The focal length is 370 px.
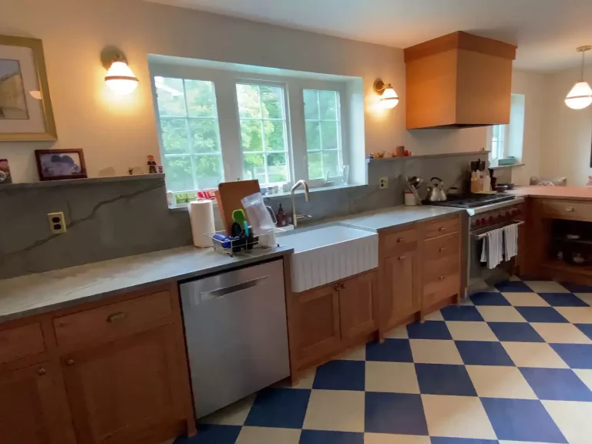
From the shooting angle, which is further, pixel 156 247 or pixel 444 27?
pixel 444 27

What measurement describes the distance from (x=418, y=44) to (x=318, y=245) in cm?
202

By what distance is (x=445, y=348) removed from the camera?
243 cm

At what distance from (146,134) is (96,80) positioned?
338 mm

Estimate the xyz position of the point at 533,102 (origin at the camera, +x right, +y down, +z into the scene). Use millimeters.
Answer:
(2976, -1498, 4481)

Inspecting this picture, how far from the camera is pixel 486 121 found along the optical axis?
313cm

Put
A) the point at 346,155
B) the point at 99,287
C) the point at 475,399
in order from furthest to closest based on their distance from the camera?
the point at 346,155 → the point at 475,399 → the point at 99,287

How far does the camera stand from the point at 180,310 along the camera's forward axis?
5.74ft

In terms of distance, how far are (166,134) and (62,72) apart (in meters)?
0.60

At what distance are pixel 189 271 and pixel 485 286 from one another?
2.69 meters

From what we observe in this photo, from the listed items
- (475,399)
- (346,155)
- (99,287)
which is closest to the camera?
(99,287)

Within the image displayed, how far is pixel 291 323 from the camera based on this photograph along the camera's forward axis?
210 centimetres

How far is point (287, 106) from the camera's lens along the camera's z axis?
2793 mm

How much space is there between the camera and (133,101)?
6.78 ft

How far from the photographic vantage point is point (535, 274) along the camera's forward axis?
356 cm

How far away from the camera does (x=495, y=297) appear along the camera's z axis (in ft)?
10.3

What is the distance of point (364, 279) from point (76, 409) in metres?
1.60

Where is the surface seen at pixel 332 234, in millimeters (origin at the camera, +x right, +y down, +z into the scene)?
(246, 84, 2448)

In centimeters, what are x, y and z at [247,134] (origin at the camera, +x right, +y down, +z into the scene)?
(-33, -62, 266)

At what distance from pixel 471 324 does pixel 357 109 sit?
1.90 m

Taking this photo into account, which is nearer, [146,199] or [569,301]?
[146,199]

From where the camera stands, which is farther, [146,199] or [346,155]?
[346,155]

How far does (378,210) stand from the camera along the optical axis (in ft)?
10.3
